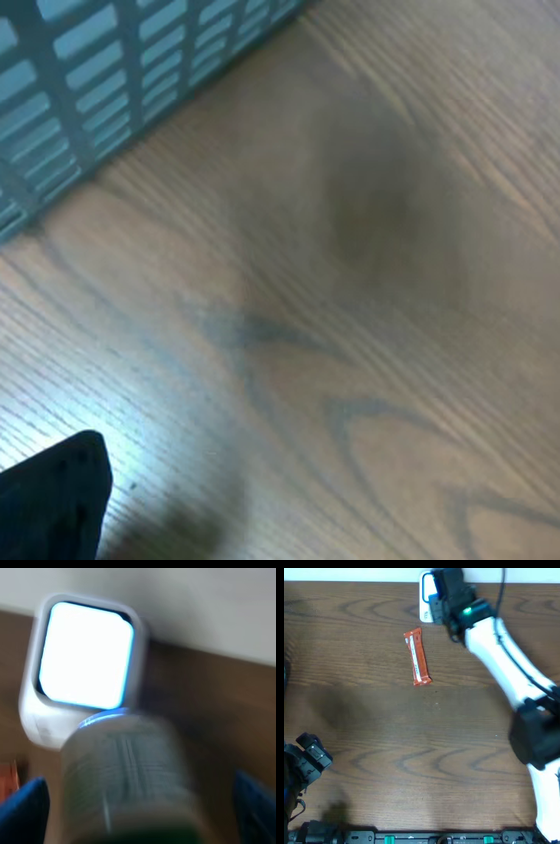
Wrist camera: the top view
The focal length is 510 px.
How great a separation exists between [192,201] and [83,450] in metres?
0.275

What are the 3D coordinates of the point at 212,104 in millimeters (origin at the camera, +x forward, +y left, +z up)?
(369, 47, 125)

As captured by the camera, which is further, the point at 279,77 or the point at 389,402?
the point at 279,77

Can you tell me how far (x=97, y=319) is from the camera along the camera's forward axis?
0.333 m

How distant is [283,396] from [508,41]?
14.20 inches

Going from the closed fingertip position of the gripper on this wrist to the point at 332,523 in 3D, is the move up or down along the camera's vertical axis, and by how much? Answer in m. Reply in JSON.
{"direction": "down", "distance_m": 0.128}

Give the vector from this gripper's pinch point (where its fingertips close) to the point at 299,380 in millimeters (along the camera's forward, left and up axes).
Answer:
(251, -2, -34)

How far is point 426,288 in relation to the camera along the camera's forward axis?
1.218 feet

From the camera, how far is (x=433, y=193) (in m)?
0.386

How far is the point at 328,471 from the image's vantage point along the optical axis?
33.8 cm

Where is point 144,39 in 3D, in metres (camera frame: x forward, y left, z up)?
(0.225, 0.057, 0.103)

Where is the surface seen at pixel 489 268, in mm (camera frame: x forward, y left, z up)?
(382, -165, 9)

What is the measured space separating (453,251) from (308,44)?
0.195m

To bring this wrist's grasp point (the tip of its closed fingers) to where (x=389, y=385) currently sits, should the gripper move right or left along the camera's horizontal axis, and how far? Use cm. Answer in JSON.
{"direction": "right", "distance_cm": 6.7}

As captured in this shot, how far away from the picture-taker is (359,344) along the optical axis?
356 millimetres

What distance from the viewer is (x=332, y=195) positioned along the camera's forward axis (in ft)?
1.219

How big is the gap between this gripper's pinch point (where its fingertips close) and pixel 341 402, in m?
0.260

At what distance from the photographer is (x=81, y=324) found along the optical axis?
332mm

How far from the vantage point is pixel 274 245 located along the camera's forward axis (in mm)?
358

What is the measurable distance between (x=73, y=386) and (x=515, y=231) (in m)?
0.340

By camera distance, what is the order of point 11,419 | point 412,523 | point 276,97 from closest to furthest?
point 11,419 < point 412,523 < point 276,97

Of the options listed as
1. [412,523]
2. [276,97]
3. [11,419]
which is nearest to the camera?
[11,419]

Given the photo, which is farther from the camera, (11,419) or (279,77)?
(279,77)

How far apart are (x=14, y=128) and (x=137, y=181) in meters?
0.143

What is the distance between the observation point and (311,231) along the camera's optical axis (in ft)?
1.196

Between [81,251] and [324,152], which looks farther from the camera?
[324,152]

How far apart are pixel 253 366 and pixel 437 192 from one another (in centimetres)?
19.5
